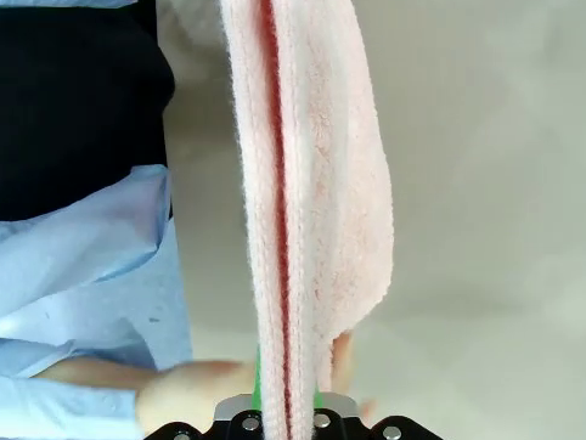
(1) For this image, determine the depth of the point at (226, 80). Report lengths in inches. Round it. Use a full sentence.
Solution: The distance between the lens and the point at (226, 80) is 19 inches.
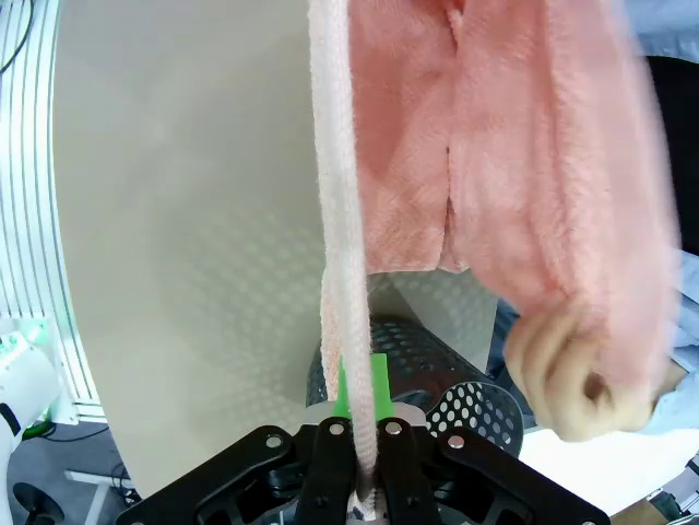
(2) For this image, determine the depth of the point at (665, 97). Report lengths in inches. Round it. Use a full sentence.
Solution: The distance between the lens and the point at (665, 97) is 11 inches.
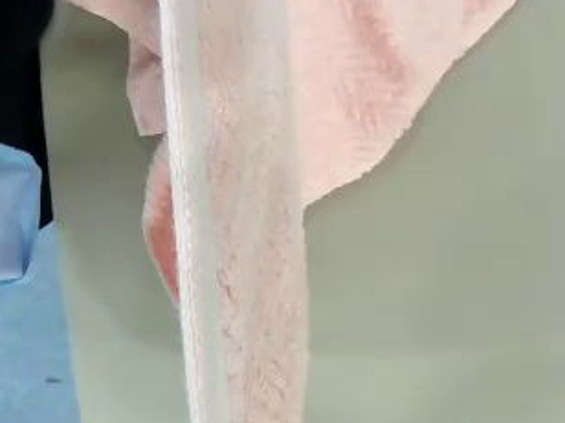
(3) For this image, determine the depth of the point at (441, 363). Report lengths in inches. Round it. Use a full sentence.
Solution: The distance between the lens and the point at (441, 363) is 19 inches.
